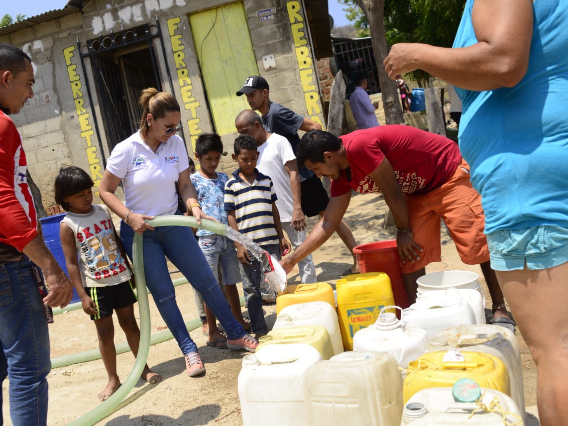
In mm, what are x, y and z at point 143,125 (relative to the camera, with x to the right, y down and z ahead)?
(-985, -611, 3687)

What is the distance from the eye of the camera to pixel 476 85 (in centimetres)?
159

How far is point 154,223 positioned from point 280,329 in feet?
4.07

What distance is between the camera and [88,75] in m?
9.06

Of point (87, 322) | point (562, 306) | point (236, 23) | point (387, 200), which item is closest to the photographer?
point (562, 306)

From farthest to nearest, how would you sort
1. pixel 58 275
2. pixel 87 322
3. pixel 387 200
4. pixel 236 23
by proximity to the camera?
pixel 236 23 → pixel 87 322 → pixel 387 200 → pixel 58 275

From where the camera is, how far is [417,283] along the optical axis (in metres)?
3.29

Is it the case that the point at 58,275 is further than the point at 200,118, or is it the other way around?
the point at 200,118

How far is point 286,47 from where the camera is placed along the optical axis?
827 cm

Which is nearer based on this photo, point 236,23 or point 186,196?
point 186,196

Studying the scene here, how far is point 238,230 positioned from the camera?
4.18 meters

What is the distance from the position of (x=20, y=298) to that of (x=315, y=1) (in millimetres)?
8714

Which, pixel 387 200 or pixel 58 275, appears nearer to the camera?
pixel 58 275

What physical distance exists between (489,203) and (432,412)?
69 centimetres

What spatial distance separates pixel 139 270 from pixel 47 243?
11.6ft

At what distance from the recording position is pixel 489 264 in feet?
12.1

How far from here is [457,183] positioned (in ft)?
11.5

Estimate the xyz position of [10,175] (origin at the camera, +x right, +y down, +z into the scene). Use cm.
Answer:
(-124, -17, 238)

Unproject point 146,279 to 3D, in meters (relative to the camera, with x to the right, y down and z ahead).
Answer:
(-0.97, 0.47, 3.71)

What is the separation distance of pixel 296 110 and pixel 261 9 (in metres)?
1.66

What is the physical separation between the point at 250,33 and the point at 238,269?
5.24 metres

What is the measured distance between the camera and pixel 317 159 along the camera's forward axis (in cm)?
347

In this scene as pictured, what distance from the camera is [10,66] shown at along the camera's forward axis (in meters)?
2.49
